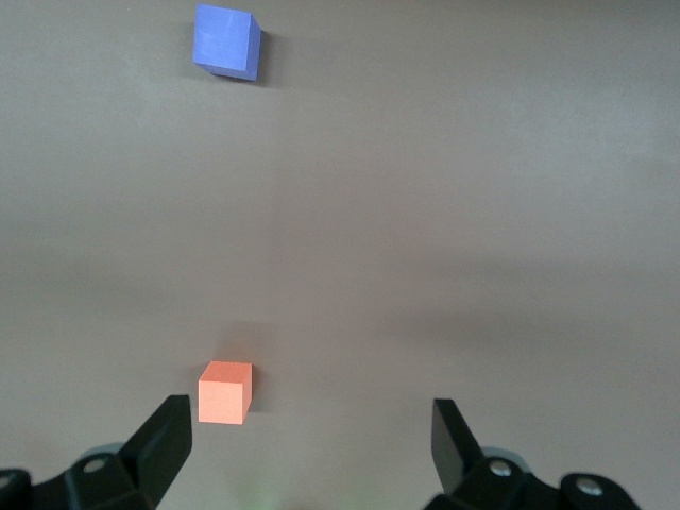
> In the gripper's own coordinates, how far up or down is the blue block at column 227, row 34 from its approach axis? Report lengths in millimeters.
Up: 269 mm.
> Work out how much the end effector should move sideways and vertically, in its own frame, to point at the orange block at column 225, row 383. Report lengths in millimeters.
Left: 142 mm, down: 152 mm.
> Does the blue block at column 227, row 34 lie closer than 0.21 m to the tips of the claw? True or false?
False.
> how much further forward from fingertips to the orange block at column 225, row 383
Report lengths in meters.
0.369 m.
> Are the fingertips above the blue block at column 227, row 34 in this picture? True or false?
False.
